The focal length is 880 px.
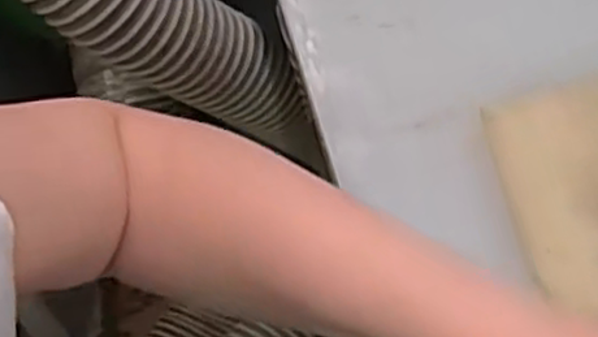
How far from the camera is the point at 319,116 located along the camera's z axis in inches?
19.74

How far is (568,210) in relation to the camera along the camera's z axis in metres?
0.44

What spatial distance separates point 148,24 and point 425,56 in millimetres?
379

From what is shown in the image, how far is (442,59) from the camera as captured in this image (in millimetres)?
503

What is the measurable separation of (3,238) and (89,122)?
0.10m

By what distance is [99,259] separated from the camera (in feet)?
1.24

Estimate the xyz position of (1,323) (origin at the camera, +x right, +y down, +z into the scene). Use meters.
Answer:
(-0.092, 0.048, 0.295)

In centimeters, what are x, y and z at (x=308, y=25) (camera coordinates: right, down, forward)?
(0.6, -8.8, 54.1)

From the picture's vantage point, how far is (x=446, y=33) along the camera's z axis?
513mm

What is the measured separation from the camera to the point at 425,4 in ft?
1.73

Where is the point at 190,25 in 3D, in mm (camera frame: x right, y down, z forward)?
(-100, -135, 838)

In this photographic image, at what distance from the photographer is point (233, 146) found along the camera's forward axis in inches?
14.87

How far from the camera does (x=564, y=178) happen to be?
44.7 cm

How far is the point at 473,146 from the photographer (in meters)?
0.47
